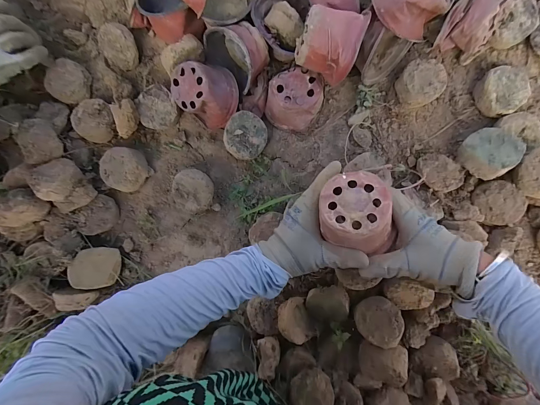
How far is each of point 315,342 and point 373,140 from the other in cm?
36.4

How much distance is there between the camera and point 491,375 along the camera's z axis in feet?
1.485

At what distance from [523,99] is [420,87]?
157 mm

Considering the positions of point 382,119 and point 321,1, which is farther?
point 382,119

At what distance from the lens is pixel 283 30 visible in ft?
1.296

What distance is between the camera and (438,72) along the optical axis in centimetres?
41.2

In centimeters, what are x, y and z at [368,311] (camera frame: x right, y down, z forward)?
(15.2, 16.8, 41.1)

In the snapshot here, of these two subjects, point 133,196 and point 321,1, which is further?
point 133,196

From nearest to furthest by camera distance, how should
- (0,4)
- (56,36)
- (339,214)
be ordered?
1. (339,214)
2. (0,4)
3. (56,36)

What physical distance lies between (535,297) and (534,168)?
25.5cm

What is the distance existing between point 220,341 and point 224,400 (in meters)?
0.271

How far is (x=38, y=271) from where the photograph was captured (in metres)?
0.492

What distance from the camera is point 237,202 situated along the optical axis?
1.583 feet

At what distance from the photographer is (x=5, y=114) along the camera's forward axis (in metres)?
0.456

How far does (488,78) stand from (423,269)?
0.341 metres

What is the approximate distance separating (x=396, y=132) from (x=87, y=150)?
1.790 feet

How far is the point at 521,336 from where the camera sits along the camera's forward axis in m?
0.239

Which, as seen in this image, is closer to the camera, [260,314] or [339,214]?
[339,214]

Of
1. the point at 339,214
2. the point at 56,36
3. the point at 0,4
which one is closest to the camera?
the point at 339,214

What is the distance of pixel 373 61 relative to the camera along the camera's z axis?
0.449m

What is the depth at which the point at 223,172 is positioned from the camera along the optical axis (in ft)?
1.590

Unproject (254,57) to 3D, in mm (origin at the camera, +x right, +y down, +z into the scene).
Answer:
(-24, -221, 407)

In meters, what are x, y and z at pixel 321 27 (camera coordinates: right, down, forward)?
(0.061, -0.209, 0.319)
